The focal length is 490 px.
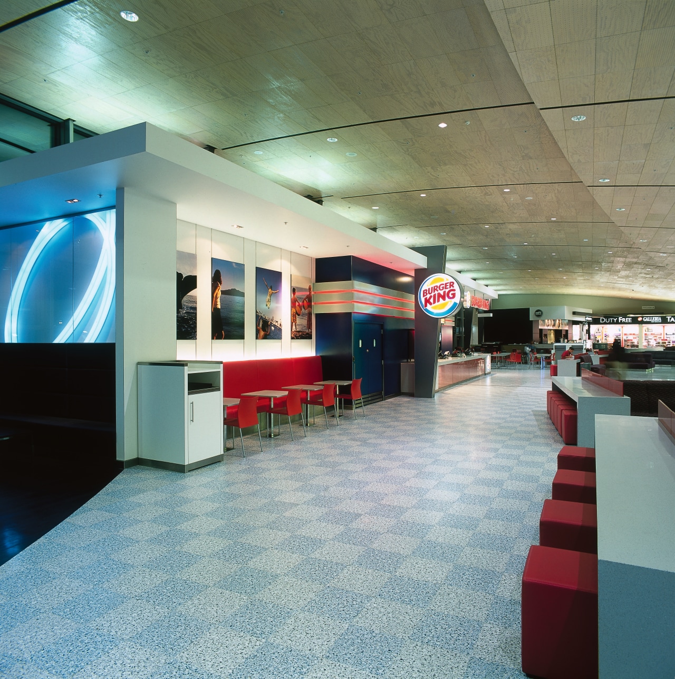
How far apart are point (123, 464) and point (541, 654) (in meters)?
4.99

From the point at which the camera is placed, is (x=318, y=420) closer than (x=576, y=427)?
No

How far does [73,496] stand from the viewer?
15.6 feet

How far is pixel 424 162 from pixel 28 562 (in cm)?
690

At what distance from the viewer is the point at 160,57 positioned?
4809mm

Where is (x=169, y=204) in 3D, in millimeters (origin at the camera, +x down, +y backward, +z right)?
(-1749, -6340, -2183)

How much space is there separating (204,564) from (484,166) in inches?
272

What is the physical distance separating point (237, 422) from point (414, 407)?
217 inches

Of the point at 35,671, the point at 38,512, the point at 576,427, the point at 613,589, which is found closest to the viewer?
the point at 613,589

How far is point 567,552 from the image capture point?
2.27 m

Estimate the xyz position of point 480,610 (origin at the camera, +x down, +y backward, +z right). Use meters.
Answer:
(1.48, -2.68, 0.78)

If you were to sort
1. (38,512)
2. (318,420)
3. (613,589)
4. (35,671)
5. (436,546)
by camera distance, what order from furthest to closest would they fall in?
(318,420), (38,512), (436,546), (35,671), (613,589)

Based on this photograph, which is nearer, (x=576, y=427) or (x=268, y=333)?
(x=576, y=427)

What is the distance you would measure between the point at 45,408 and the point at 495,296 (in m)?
24.1

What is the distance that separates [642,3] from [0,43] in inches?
220

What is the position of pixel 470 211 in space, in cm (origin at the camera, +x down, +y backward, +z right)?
(-274, -1047, 284)

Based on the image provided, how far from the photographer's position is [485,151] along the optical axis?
7055mm

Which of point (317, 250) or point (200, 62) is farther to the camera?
point (317, 250)

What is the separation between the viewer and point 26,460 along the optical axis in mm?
6254

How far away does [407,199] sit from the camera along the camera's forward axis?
9.55m

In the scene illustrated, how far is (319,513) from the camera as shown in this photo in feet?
13.8

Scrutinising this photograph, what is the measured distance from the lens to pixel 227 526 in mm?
3914

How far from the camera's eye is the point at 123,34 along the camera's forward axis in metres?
4.44
